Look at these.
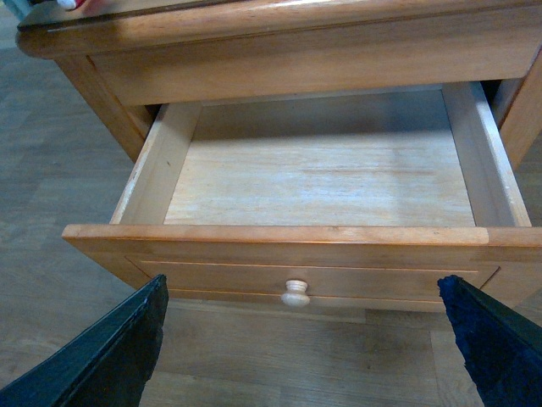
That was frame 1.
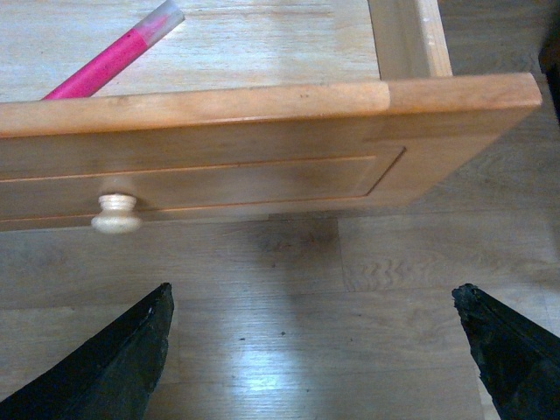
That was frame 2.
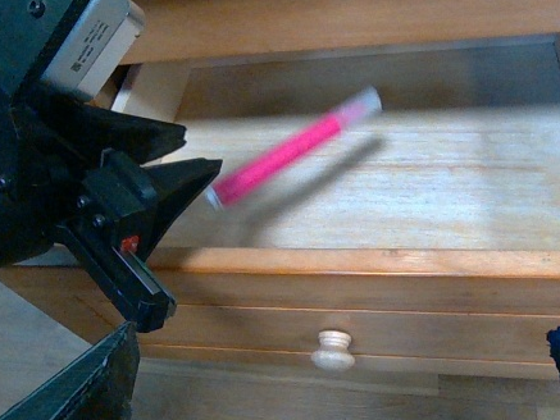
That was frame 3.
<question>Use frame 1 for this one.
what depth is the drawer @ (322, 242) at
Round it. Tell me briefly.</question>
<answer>Estimated at 0.23 m.</answer>
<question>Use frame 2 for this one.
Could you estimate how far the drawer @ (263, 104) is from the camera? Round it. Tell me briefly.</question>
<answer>Close to 0.12 m.</answer>
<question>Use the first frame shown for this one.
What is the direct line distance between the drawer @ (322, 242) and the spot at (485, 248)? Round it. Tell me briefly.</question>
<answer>About 0.10 m apart.</answer>
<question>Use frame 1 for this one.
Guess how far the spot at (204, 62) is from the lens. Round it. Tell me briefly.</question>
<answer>Roughly 0.29 m.</answer>
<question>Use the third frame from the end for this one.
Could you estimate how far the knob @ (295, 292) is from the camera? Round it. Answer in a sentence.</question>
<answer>The knob @ (295, 292) sits about 0.28 m away.</answer>
